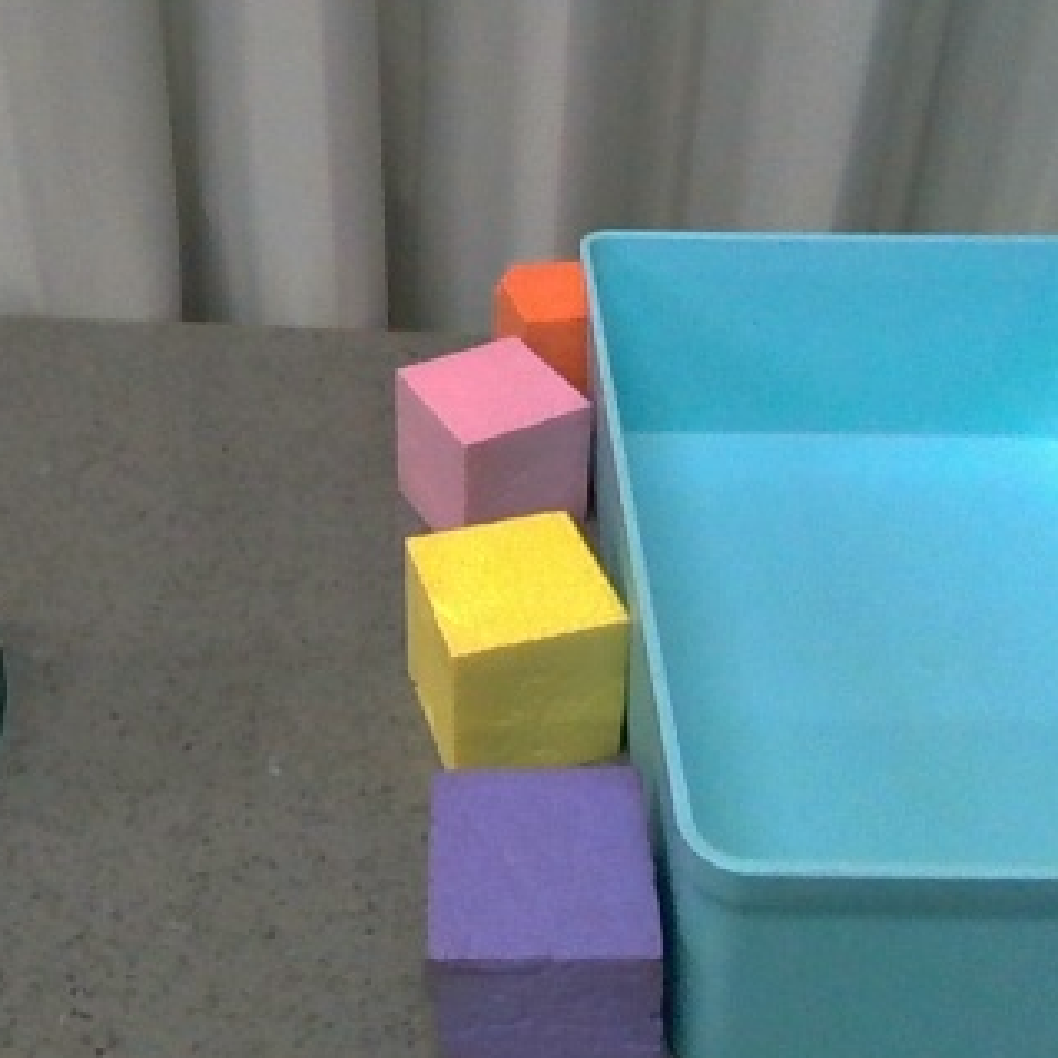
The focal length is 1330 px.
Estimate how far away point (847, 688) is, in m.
0.465
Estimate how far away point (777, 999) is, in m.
0.323
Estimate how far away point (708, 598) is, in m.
0.507
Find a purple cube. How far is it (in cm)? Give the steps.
Position in the image: (542, 926)
Edges: (425, 936), (660, 931)
Span in the image = √((660 - 425)² + (936 - 931)²) = 235 px
Real span ≈ 5.7 cm
Depth = focal length × real span / span in the image = 1330 × 5.7 / 235 = 32.3 cm
